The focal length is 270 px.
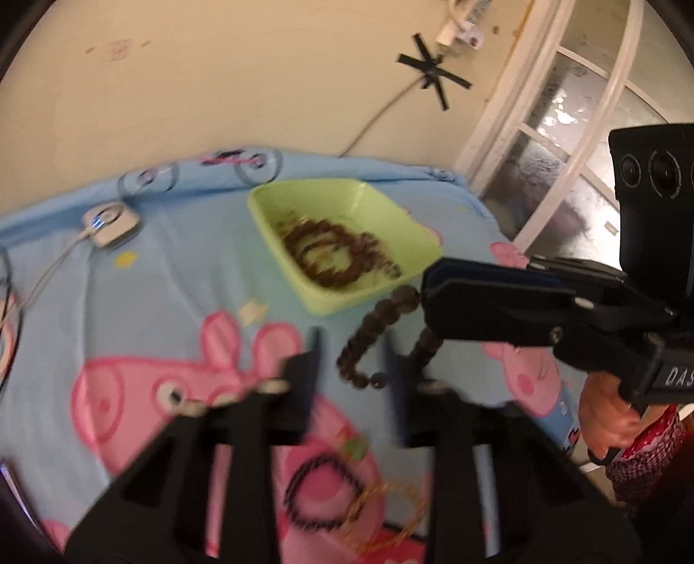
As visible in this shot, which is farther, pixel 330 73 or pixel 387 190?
pixel 387 190

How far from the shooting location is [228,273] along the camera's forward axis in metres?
0.24

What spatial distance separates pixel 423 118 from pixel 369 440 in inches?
21.88

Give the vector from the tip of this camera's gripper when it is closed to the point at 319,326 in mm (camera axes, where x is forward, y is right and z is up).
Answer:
(108, -27, -11)

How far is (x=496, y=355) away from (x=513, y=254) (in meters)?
0.29

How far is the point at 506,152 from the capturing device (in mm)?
576

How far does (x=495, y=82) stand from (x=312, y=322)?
701mm

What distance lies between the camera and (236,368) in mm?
187

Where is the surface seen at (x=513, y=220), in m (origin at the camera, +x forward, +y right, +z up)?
(0.620, 0.443, 0.150)

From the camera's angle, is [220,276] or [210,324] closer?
[210,324]

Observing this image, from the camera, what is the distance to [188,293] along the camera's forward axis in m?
0.21

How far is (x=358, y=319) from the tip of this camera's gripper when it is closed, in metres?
0.13

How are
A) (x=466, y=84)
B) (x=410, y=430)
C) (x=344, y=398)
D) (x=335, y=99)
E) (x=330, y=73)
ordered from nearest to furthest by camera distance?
1. (x=410, y=430)
2. (x=344, y=398)
3. (x=330, y=73)
4. (x=335, y=99)
5. (x=466, y=84)

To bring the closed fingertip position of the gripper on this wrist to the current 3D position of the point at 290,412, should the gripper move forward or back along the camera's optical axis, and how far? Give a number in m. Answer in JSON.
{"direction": "back", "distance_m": 0.060}

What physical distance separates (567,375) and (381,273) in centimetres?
34.5

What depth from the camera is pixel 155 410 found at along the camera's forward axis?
13.8 cm

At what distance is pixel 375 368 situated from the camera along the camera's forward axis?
22.6cm

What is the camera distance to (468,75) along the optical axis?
1.385 ft

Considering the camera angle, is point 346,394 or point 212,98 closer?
point 346,394

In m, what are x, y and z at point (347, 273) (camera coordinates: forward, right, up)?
(0.281, -0.002, 0.003)

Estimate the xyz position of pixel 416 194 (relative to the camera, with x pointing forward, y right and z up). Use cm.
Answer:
(50.6, 13.2, 16.2)

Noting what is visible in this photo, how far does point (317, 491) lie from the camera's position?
5.54 inches

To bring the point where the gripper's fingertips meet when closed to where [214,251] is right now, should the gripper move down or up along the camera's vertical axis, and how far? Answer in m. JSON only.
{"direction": "up", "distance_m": 0.060}

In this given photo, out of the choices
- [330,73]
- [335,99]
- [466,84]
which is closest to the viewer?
[330,73]

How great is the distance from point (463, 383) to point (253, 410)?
237 millimetres

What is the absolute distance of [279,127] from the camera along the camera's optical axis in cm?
34.2

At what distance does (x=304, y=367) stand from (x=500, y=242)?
0.53m
